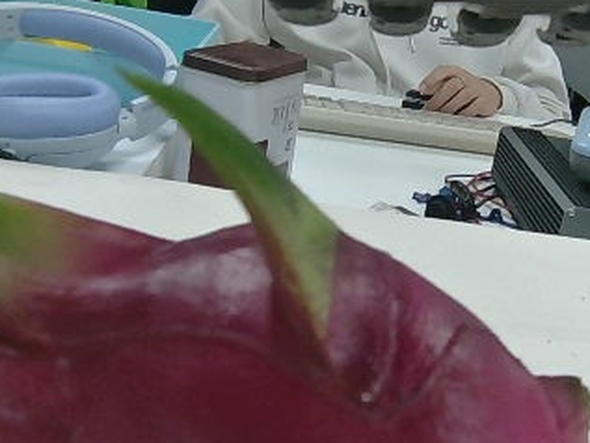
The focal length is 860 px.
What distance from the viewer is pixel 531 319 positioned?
1.292ft

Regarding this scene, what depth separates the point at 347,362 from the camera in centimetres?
15.0

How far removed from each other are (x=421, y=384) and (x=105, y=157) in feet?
1.462

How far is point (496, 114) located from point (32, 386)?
107.8 cm

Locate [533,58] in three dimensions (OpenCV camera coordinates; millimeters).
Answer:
(384, -264, 1352)

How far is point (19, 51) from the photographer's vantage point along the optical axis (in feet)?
2.222

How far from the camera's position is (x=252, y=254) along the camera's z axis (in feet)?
0.541

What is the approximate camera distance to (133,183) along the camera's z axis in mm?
485

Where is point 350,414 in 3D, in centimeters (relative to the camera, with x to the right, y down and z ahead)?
(0.9, 3.2, 14.5)

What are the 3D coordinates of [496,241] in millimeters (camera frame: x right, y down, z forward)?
(113, 11, 477)

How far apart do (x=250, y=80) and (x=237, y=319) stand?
435 mm

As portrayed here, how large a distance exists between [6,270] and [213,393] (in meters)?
0.042

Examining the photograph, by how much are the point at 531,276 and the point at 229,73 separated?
0.249 meters

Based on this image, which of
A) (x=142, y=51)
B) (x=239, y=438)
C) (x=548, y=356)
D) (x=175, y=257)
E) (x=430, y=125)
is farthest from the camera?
(x=430, y=125)

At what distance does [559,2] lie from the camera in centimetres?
10.2

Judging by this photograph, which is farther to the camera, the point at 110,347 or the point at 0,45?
the point at 0,45

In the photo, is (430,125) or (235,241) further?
(430,125)

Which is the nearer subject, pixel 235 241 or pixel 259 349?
pixel 259 349

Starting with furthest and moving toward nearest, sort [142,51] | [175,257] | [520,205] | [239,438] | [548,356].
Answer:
[520,205] → [142,51] → [548,356] → [175,257] → [239,438]

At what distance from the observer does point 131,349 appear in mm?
152

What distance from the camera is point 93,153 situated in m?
0.530

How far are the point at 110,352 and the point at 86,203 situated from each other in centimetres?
31.2

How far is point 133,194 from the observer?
18.53 inches
